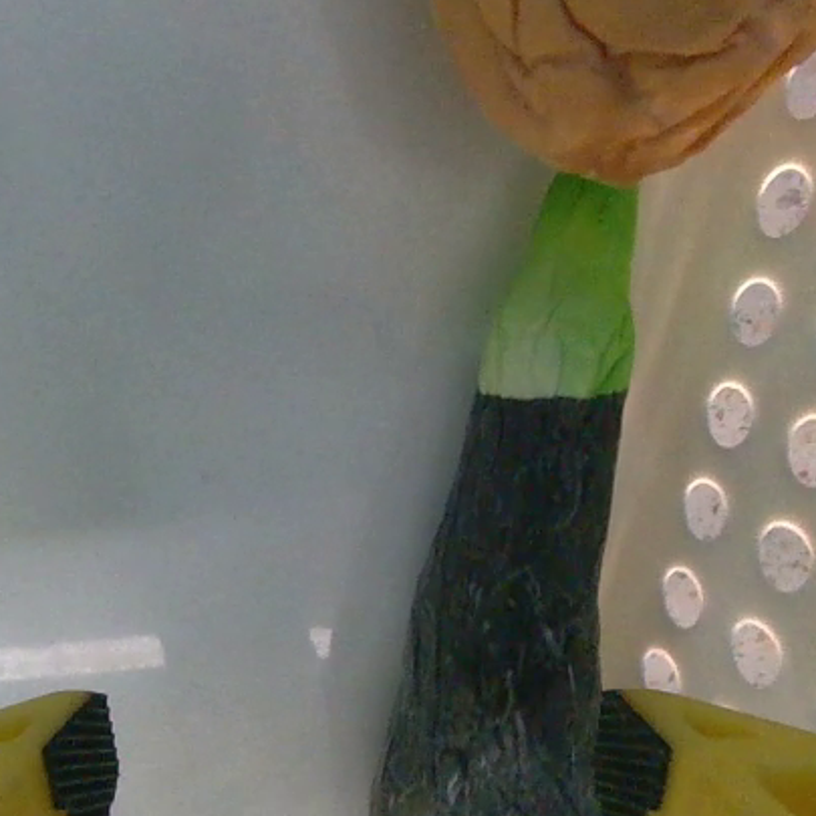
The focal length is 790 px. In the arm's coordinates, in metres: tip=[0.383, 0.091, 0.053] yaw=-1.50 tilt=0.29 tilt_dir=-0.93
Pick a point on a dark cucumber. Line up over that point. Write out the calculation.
Dark cucumber: at (512, 635)
Going straight down, the gripper lands at: (298, 592)
Gap right in the image ≈ 0.025 m
Gap up in the image ≈ 0.001 m
Image right, in the arm's axes = (cos(yaw), sin(yaw)) = (cos(-1.50), sin(-1.50)) = (0.071, -0.997)
Image up, in the arm's axes = (-sin(yaw), cos(yaw)) = (0.997, 0.071)
Move = gap right × image right + gap up × image up = 0.025 × (0.071, -0.997) + 0.001 × (0.997, 0.071) = (0.003, -0.025) m
New position = tip + move = (0.383, 0.091) + (0.003, -0.025) = (0.386, 0.066) m
Distance to move = √(0.003² + (-0.025)²) = 0.025 m
Lined up before moving (within 0.02 m)? 0.025 ≥ 0.02, so no
